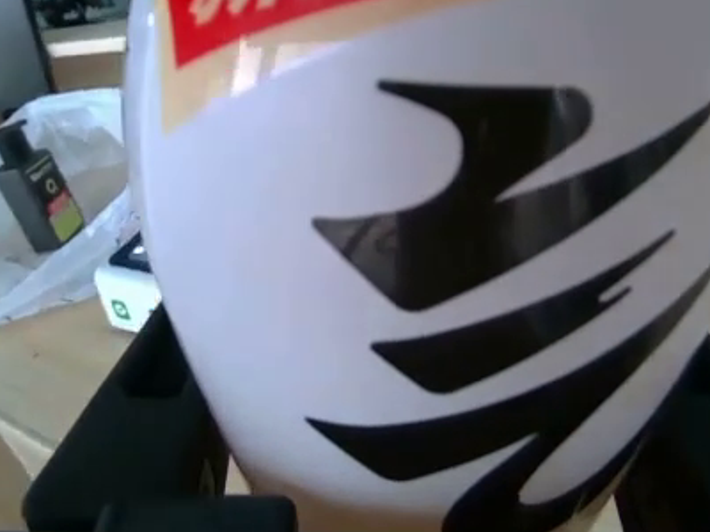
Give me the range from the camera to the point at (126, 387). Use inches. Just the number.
3.3
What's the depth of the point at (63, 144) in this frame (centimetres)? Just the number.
74.2
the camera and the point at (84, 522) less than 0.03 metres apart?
no
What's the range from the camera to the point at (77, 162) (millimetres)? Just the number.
755
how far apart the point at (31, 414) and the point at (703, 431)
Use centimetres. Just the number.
44.6
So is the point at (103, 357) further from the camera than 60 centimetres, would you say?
no
